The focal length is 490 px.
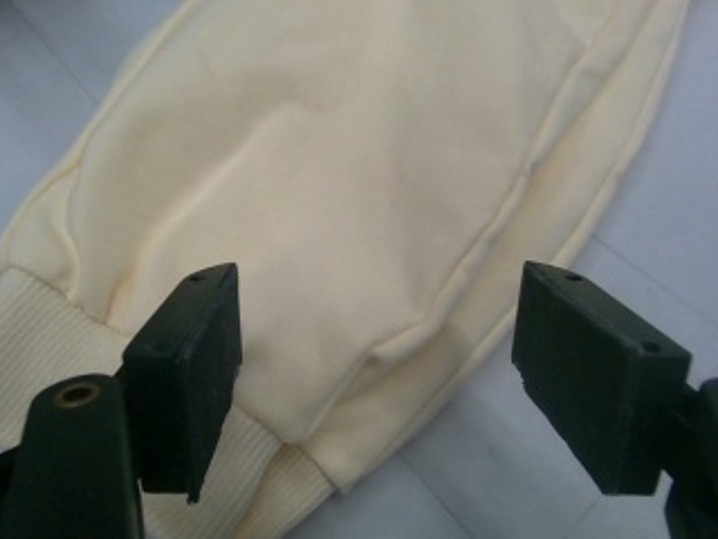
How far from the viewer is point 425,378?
0.140 m

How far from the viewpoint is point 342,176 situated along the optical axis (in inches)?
5.79

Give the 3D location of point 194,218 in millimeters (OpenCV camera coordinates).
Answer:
(-47, -14, 137)

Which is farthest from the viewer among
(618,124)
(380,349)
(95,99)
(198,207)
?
(95,99)

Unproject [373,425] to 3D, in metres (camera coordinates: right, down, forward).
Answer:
(0.004, 0.043, 0.134)

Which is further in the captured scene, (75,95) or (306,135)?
(75,95)

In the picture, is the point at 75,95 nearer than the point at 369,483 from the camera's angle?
No

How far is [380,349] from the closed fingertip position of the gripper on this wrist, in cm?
1.5

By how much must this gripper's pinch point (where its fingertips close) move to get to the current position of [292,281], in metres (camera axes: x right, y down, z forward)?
(-0.020, -0.003, 0.013)

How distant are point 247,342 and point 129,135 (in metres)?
0.071

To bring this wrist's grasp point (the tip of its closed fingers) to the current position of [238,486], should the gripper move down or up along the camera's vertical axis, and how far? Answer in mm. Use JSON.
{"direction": "down", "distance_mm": 38}

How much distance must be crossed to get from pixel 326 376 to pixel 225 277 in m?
0.037

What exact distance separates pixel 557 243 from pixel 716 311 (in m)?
0.048

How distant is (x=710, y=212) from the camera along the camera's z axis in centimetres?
16.6

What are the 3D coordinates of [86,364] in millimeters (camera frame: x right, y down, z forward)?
(-62, 22, 107)

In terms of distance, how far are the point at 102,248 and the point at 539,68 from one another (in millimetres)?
153

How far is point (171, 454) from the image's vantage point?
0.221ft

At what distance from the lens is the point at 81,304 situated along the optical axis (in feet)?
0.372

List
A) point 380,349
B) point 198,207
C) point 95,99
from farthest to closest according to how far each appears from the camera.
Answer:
point 95,99 → point 198,207 → point 380,349

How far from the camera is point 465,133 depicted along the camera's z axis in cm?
16.1

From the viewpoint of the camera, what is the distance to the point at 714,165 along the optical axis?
17.4 centimetres

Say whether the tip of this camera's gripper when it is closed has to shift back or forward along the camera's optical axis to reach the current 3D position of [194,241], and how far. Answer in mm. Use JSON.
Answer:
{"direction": "forward", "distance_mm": 19}

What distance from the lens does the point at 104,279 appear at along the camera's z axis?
0.392 ft

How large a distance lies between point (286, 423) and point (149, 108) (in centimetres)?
10.0

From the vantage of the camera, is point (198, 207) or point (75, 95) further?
point (75, 95)

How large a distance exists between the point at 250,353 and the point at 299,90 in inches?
3.65

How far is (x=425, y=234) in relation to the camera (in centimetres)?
14.3
